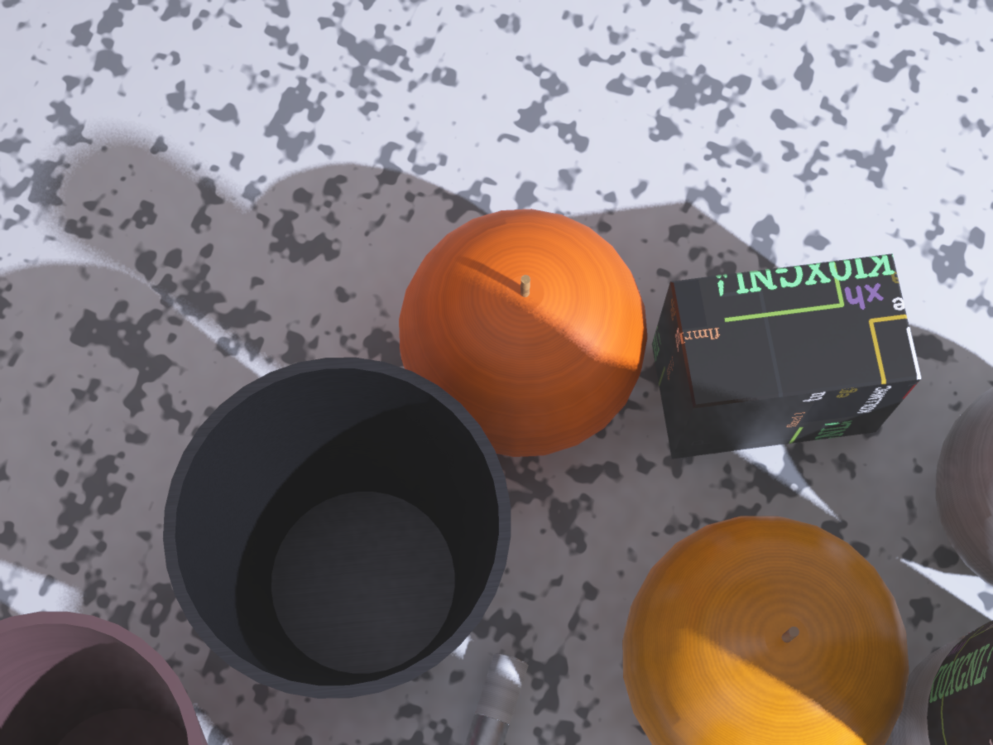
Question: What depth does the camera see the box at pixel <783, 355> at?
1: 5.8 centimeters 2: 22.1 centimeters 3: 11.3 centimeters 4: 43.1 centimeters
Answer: 4

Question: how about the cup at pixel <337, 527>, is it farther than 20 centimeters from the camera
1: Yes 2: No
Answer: 1

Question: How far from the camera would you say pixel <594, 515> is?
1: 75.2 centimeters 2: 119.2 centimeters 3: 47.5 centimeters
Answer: 3

